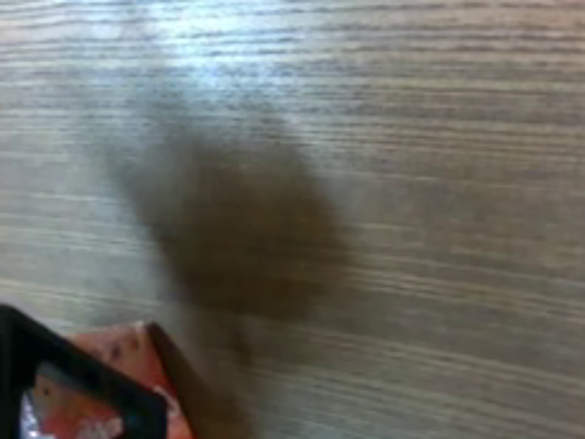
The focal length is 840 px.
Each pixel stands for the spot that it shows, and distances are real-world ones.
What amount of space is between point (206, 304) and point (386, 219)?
0.224 feet

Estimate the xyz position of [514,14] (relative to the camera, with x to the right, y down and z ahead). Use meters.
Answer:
(0.057, -0.053, 0.231)

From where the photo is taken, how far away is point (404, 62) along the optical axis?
24.4cm

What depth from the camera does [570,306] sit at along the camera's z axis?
8.89 inches

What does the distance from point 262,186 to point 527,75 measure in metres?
0.084

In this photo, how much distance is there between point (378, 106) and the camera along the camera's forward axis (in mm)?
248

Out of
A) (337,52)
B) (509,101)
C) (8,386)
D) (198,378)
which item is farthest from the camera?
(198,378)

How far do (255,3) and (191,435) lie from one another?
141 millimetres

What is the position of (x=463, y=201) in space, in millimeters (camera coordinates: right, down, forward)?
(46, -4, 238)

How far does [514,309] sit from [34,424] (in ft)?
0.459

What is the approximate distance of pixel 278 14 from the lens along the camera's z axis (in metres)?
0.261

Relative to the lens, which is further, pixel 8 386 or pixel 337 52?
pixel 337 52

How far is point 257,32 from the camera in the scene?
0.264 m

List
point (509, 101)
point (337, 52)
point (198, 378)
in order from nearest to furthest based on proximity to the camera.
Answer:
point (509, 101) < point (337, 52) < point (198, 378)

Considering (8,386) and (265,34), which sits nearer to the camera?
(8,386)

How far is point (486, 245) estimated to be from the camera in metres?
0.235

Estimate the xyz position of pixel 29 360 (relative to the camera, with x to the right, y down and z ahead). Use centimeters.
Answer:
(-6.2, 3.3, 19.0)

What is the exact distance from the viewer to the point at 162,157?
28.1 cm

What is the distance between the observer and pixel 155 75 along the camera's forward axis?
28.2 cm

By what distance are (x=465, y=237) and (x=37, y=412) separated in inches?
5.21

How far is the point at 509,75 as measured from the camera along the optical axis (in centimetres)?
23.2

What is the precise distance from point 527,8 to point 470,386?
10.2 cm

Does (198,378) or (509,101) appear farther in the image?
(198,378)
